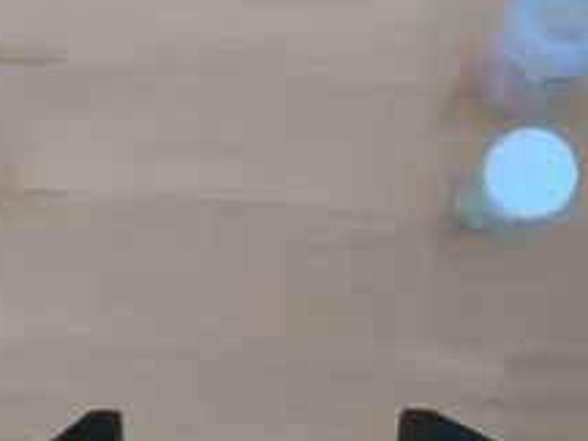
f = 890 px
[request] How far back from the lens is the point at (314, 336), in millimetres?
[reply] 320 mm
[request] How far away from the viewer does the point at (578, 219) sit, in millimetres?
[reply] 326 mm
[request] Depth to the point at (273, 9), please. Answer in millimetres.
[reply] 336 mm
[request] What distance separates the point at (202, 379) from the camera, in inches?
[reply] 12.5 in
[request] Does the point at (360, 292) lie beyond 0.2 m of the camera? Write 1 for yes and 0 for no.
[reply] 1
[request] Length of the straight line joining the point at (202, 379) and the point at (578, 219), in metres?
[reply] 0.147 m
